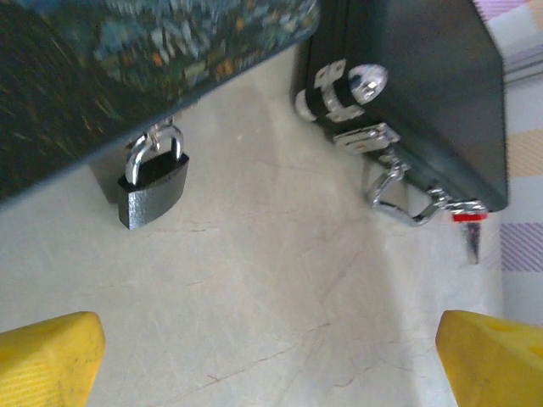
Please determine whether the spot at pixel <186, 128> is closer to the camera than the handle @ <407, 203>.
yes

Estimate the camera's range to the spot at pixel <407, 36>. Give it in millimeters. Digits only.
216

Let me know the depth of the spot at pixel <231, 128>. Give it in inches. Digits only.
7.8

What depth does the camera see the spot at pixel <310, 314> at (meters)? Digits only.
0.230

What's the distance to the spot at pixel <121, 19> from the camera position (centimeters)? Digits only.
8.2

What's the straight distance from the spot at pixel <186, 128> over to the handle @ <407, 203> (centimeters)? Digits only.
25.3

